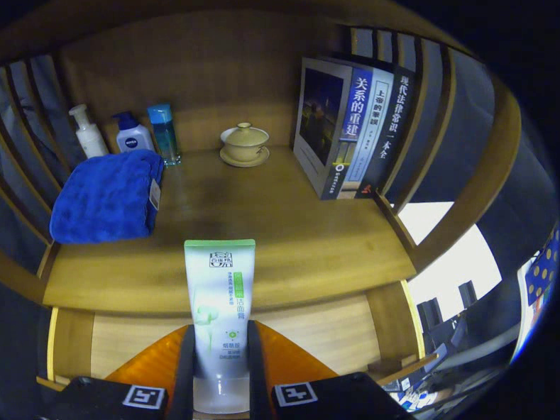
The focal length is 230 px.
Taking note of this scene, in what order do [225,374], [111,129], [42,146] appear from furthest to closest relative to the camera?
[111,129]
[42,146]
[225,374]

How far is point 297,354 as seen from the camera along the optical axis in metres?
0.09

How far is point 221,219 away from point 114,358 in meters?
0.34

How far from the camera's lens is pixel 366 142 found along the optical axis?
0.32 meters

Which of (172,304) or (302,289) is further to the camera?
(302,289)

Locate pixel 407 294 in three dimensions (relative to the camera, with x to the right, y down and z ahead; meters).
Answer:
(0.207, 0.135, 0.299)

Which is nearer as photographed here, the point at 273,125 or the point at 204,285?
the point at 204,285

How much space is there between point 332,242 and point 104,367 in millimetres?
458

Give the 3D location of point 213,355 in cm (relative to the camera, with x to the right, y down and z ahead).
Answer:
(-3.1, 9.0, 9.9)

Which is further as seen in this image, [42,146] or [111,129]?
[111,129]

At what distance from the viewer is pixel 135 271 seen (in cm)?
25.7

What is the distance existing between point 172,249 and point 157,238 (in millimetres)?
36

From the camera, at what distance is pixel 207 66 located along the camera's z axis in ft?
1.13

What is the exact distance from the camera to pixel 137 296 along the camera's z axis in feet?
0.76

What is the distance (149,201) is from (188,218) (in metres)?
0.07

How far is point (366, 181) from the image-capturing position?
385 millimetres

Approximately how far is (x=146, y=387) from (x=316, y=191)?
15.54 inches

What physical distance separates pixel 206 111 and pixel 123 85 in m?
0.18

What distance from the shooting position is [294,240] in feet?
1.08

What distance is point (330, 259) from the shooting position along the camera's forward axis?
1.030 ft

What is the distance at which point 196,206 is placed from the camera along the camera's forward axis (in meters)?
0.36

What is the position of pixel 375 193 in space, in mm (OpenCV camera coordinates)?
(181, -39, 412)

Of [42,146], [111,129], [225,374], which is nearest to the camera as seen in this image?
[225,374]
